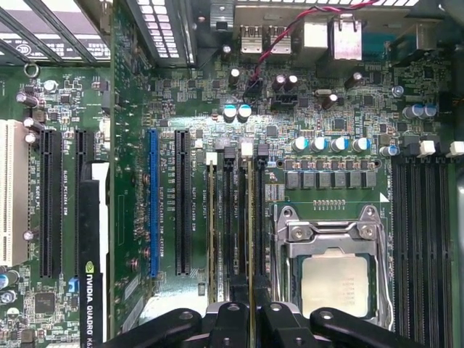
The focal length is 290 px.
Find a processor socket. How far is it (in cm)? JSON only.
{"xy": [333, 278], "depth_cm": 18.2}
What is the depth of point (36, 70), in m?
0.180
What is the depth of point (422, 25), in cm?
17.2
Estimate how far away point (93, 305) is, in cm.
11.3
